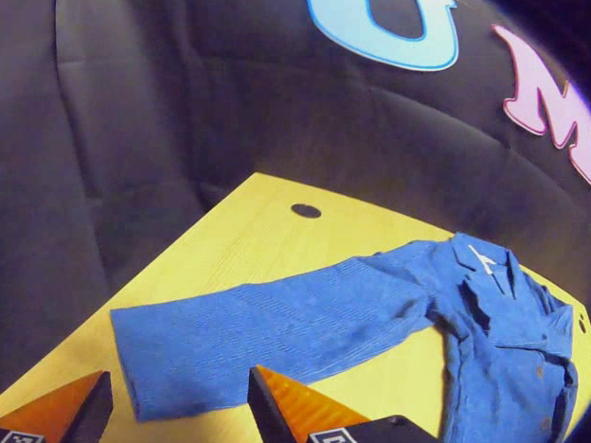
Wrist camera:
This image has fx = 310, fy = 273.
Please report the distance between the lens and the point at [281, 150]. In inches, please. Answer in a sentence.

Relative to the camera, the point at [281, 150] sits at a depth of 25.2 in.

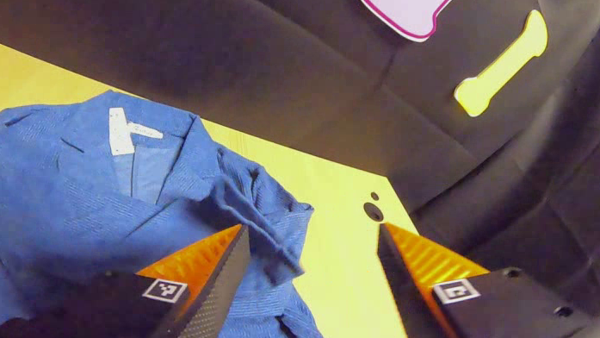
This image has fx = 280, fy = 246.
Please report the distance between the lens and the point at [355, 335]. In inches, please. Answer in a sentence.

Relative to the camera, the point at [355, 335] sits at a depth of 11.9 in.

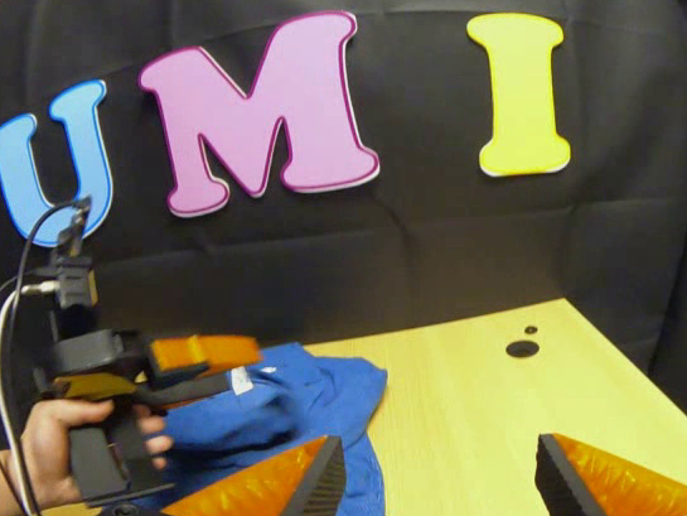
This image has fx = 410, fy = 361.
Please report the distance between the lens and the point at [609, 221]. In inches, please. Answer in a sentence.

Relative to the camera, the point at [609, 221] sits at a depth of 26.1 in.

